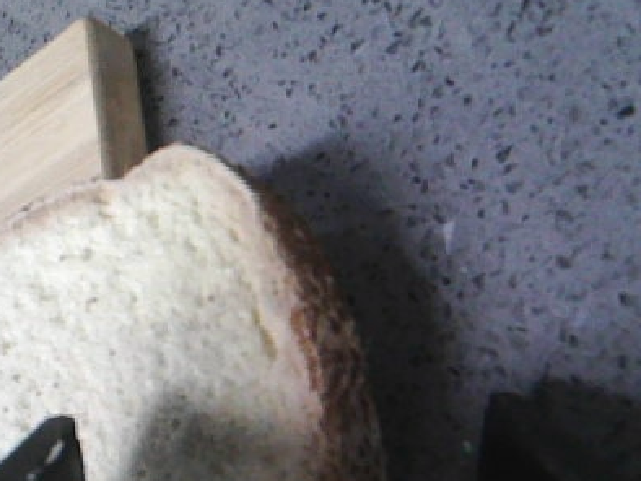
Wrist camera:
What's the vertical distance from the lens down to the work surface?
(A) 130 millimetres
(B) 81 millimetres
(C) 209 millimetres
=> A
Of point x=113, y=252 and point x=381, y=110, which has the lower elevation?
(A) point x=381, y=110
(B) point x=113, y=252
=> A
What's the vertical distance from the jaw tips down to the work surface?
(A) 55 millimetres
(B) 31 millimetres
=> B
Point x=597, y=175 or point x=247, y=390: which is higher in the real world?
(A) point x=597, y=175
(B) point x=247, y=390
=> B
